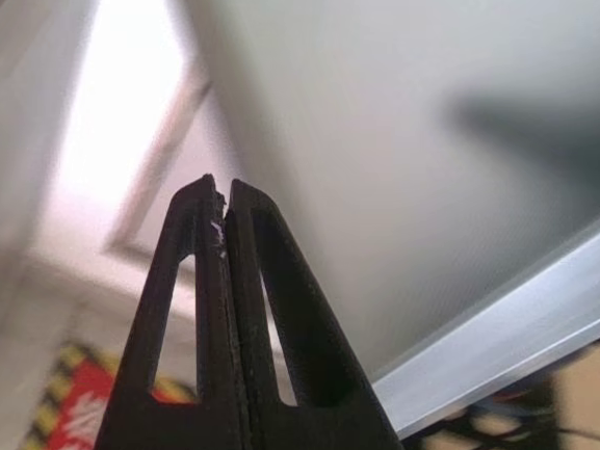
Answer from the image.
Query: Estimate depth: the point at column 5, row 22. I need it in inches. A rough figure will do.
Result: 19 in
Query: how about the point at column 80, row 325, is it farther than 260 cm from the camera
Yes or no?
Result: no
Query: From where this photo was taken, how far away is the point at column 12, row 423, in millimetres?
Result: 1216 mm
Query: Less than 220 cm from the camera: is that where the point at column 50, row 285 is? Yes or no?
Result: yes
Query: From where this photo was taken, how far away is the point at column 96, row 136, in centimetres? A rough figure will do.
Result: 101 cm
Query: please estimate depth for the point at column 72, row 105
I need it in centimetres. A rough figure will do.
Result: 96 cm
